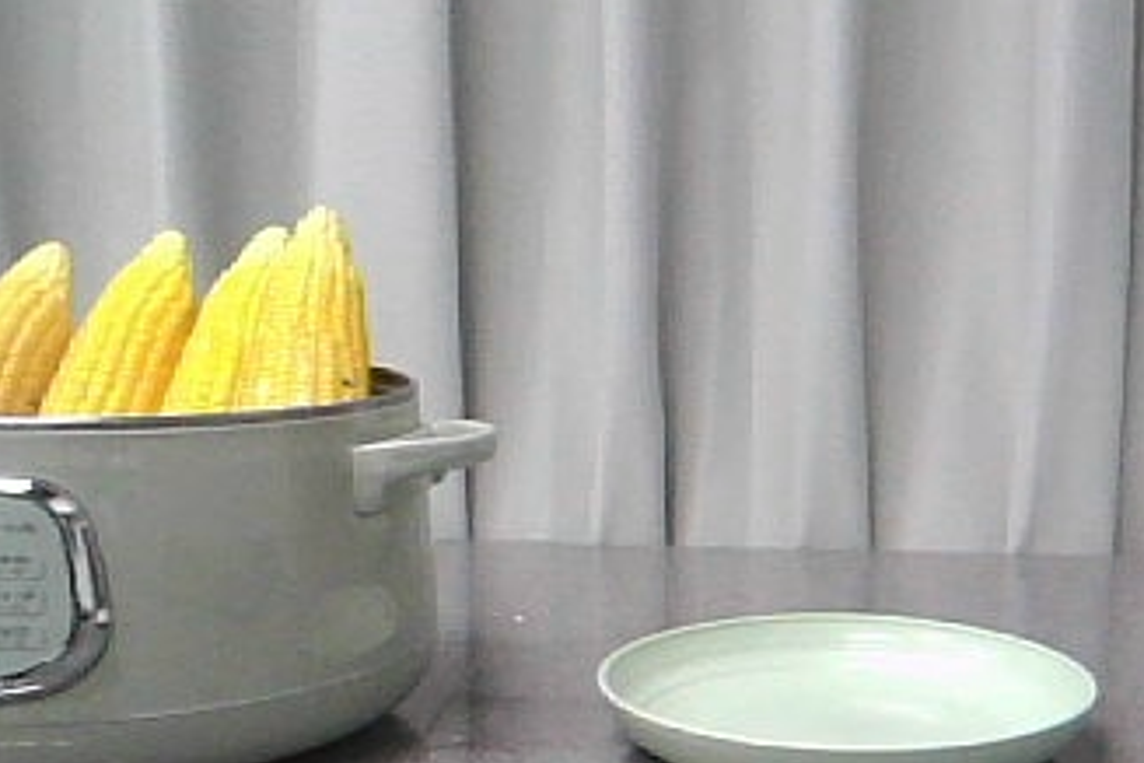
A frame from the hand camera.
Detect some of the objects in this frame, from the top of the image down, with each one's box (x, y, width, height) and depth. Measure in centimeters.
yellow corn cob: [234, 206, 137, 204], 68.5 cm
yellow corn cob: [161, 224, 126, 189], 70.7 cm
yellow corn cob: [42, 231, 154, 185], 72.3 cm

